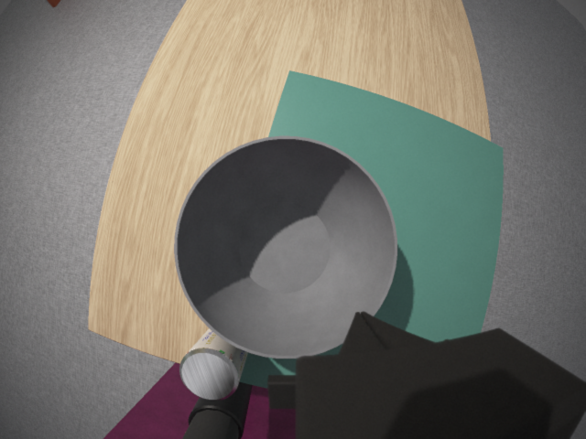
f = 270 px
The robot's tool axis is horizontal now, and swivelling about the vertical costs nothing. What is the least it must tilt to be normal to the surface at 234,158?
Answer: 9°
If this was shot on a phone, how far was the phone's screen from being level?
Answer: 7°
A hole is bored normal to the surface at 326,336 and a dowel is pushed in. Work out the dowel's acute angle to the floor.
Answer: 13°
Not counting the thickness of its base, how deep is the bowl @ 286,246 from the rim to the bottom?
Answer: 11 centimetres
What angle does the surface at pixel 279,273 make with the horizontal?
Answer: 0°
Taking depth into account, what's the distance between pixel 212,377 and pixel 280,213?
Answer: 23 centimetres
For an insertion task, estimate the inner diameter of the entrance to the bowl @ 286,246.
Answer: 23 centimetres
